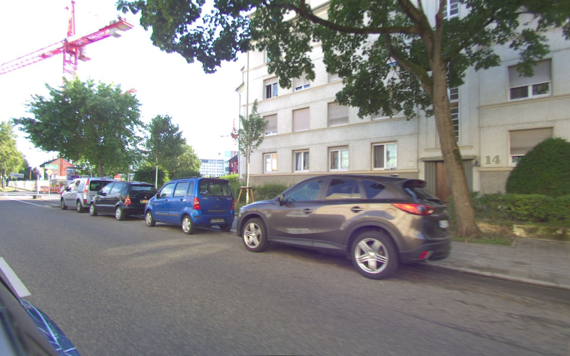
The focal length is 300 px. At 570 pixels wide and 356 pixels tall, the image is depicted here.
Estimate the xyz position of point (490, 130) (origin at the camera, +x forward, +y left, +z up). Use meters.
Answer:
(14.39, -10.20, 2.19)

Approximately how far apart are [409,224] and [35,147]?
28.3 m

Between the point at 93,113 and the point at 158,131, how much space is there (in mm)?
10777

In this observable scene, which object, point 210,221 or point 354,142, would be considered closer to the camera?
point 210,221

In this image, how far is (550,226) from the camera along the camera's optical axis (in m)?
8.79

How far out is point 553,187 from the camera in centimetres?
879

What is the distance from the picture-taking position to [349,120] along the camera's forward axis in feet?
63.8

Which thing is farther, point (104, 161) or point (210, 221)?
point (104, 161)

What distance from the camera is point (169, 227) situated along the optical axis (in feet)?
30.1

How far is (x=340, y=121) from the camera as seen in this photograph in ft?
66.0

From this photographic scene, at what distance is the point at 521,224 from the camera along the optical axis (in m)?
8.31

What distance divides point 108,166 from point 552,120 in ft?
108

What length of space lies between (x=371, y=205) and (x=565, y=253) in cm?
583

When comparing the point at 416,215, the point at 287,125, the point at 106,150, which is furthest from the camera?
the point at 106,150

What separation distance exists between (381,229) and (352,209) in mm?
579

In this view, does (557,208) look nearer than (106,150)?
Yes

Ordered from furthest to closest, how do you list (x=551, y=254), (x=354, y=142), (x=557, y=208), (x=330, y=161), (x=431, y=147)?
1. (x=330, y=161)
2. (x=354, y=142)
3. (x=431, y=147)
4. (x=557, y=208)
5. (x=551, y=254)

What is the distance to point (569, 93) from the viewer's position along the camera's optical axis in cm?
1268

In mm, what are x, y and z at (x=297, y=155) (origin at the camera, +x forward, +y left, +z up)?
(22349, -1297, 1594)

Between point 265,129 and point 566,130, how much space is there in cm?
1301

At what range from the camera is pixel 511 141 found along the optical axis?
14018 millimetres

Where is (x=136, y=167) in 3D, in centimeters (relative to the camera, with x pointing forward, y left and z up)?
(2831, 1380, 86)

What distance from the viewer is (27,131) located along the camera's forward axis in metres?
23.3
